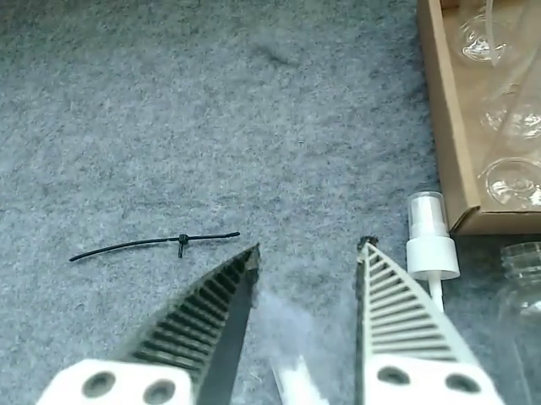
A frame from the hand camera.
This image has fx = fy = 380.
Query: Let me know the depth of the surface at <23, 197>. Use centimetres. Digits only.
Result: 26.8
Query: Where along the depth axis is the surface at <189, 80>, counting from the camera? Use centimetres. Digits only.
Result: 27.2
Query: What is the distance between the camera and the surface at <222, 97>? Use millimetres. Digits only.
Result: 261
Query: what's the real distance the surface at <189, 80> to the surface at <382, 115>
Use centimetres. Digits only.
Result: 13.6
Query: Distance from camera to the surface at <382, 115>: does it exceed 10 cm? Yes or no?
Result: Yes
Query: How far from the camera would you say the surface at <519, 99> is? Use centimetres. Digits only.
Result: 21.3
